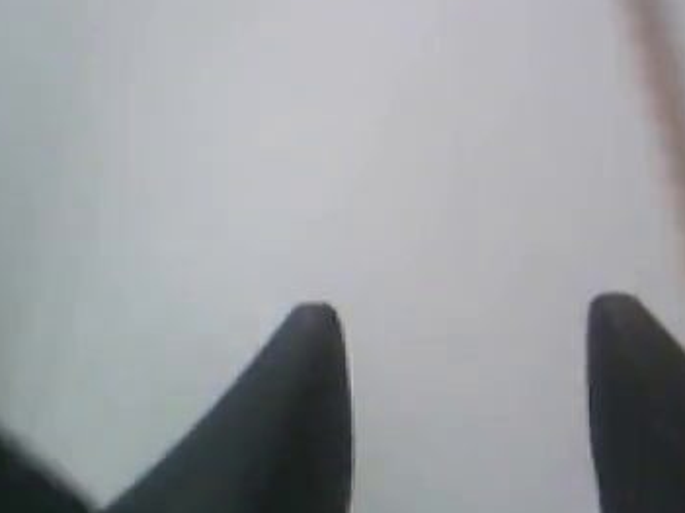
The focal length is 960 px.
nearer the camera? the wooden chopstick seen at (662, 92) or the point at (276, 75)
the wooden chopstick seen at (662, 92)

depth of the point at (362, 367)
0.35 meters

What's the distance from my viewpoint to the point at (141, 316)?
0.40 meters

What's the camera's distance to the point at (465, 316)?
0.33 meters

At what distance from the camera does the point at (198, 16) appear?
0.36 meters

